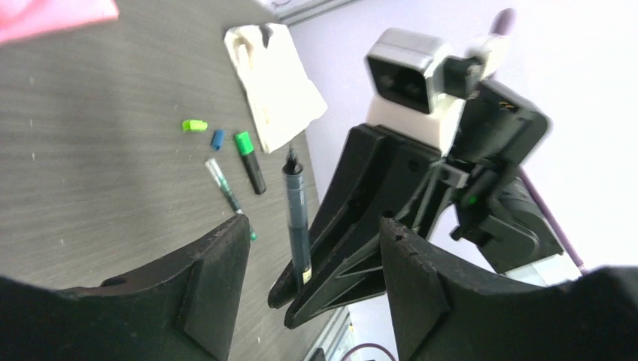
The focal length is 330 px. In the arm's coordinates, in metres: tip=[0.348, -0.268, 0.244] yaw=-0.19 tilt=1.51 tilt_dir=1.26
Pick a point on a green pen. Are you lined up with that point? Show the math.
Green pen: pixel (211, 163)
Going straight down, the gripper lands at: (15, 277)
Offset right in the picture ≈ 0.149 m
Offset up in the picture ≈ 0.194 m
Picture right, in the arm's axes = (cos(yaw), sin(yaw)) = (cos(-0.19), sin(-0.19)) = (0.982, -0.189)
Picture up, in the arm's axes = (-sin(yaw), cos(yaw)) = (0.189, 0.982)
Move = offset right × picture right + offset up × picture up = 0.149 × (0.982, -0.189) + 0.194 × (0.189, 0.982) = (0.183, 0.162) m
Target = tip + move = (0.348, -0.268) + (0.183, 0.162) = (0.531, -0.106) m
Length of the move = √(0.183² + 0.162²) = 0.244 m
Lined up (within 0.02 m)? 0.244 ≥ 0.02, so no
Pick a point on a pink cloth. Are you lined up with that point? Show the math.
Pink cloth: pixel (31, 18)
Going straight down, the gripper lands at: (15, 277)
Offset right in the picture ≈ -0.080 m, after correcting for the viewing angle (in raw pixels, the point is right of the landing spot)
Offset up in the picture ≈ 0.183 m
Picture right, in the arm's axes = (cos(yaw), sin(yaw)) = (cos(-0.19), sin(-0.19)) = (0.982, -0.189)
Picture up, in the arm's axes = (-sin(yaw), cos(yaw)) = (0.189, 0.982)
Move = offset right × picture right + offset up × picture up = -0.080 × (0.982, -0.189) + 0.183 × (0.189, 0.982) = (-0.044, 0.195) m
Target = tip + move = (0.348, -0.268) + (-0.044, 0.195) = (0.304, -0.073) m
Length of the move = √((-0.044)² + 0.195²) = 0.200 m
Lined up (within 0.02 m)? 0.200 ≥ 0.02, so no
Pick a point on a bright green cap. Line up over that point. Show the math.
Bright green cap: pixel (242, 138)
Going straight down, the gripper lands at: (15, 277)
Offset right in the picture ≈ 0.190 m
Offset up in the picture ≈ 0.266 m
Picture right, in the arm's axes = (cos(yaw), sin(yaw)) = (cos(-0.19), sin(-0.19)) = (0.982, -0.189)
Picture up, in the arm's axes = (-sin(yaw), cos(yaw)) = (0.189, 0.982)
Move = offset right × picture right + offset up × picture up = 0.190 × (0.982, -0.189) + 0.266 × (0.189, 0.982) = (0.237, 0.225) m
Target = tip + move = (0.348, -0.268) + (0.237, 0.225) = (0.585, -0.043) m
Length of the move = √(0.237² + 0.225²) = 0.327 m
Already lined up (within 0.02 m)? 0.327 ≥ 0.02, so no
